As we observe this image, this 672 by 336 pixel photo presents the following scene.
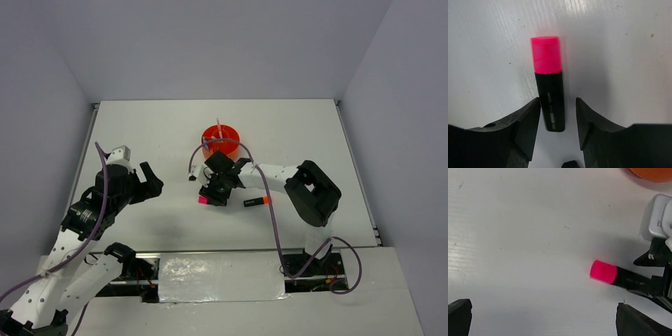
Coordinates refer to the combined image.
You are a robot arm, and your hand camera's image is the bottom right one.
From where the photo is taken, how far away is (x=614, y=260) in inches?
15.53

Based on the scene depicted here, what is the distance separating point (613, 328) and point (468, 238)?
23.6cm

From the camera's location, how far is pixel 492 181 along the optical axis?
1.106 feet

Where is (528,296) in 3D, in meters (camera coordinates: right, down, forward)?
(-0.040, 0.058, 0.340)

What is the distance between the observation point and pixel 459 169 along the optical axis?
0.323 metres

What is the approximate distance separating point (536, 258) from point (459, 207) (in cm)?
11.1

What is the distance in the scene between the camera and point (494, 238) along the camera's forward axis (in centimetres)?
33.1

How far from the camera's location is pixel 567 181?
377mm

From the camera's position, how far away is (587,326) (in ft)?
1.208

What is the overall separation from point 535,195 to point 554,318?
0.536 feet

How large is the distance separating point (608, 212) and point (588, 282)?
0.108 metres

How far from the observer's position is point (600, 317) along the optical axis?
0.377 m

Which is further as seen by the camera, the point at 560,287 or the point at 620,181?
the point at 620,181

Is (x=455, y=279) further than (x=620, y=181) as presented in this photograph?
No

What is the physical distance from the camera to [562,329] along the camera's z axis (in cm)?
35.4

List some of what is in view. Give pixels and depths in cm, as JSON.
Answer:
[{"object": "pink highlighter", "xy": [604, 271], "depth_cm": 36.9}]

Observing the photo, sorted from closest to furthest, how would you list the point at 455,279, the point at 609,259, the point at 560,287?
1. the point at 455,279
2. the point at 560,287
3. the point at 609,259

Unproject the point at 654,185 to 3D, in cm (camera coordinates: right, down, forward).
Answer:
(14.8, -10.3, 43.4)
